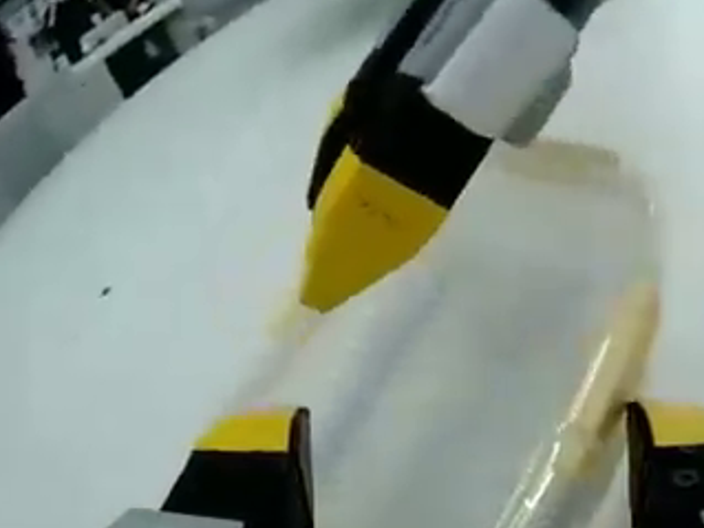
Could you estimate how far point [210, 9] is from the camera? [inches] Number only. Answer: 60
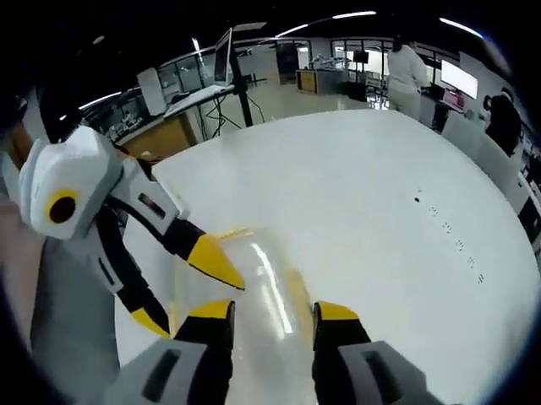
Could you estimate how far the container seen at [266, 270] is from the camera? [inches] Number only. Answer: 9
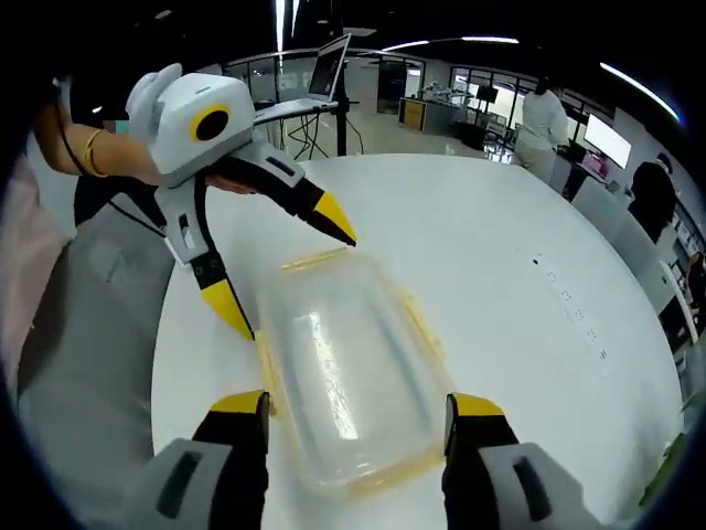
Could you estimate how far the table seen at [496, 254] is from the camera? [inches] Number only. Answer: 13
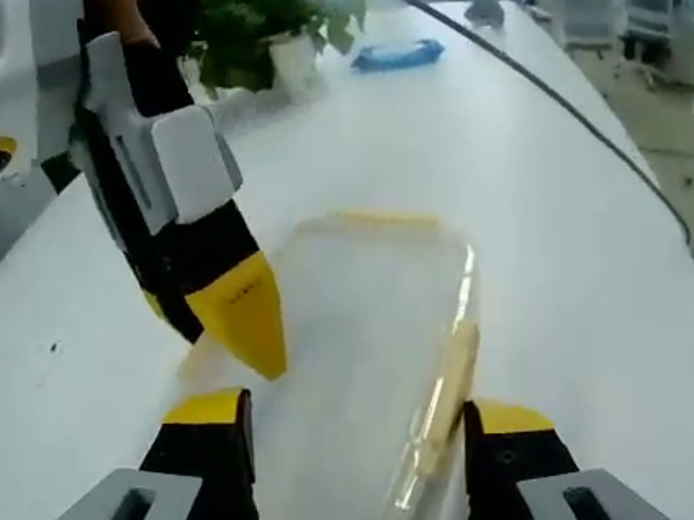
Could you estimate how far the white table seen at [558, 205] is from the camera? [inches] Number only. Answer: 10
